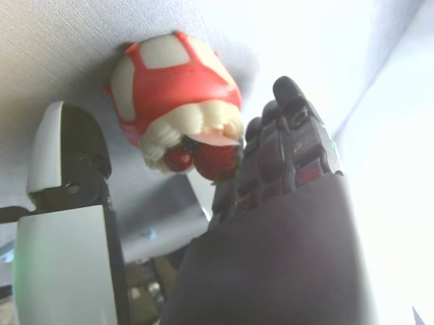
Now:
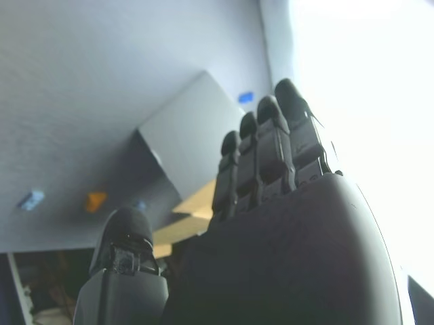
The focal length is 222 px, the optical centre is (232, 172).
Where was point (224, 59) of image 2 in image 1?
[322, 93]
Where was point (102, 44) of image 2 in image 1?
hidden
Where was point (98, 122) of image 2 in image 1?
[136, 162]
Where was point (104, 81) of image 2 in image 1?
hidden
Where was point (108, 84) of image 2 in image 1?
hidden
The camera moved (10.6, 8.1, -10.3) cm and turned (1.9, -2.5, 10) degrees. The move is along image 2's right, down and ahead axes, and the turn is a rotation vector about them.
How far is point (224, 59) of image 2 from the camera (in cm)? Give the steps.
In image 1: (322, 93)
Lens distortion: small
Corrected for the turn = (322, 93) rotated by (-1.9, 2.5, -10) degrees = (318, 85)
Shift in x = 318 - 224 = 94 px
Pixels from centre = 318 - 232 = 86 px
Depth = (focal length · move right - pixels from centre · move ahead) / shift = (222 · 10.6 - 86 · (-10.3)) / 94 = (2353.2 - (-885.8)) / 94 = 3239 / 94 = 34.5 cm
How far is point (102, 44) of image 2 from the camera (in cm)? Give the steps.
In image 1: hidden, so can't triangulate
Depth by eye ≈ 23.3 cm
